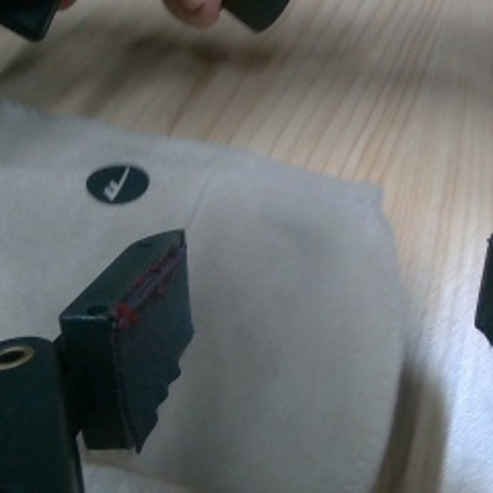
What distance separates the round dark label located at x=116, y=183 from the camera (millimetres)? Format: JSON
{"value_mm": 132}
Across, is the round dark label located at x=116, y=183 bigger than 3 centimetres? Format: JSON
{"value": false}
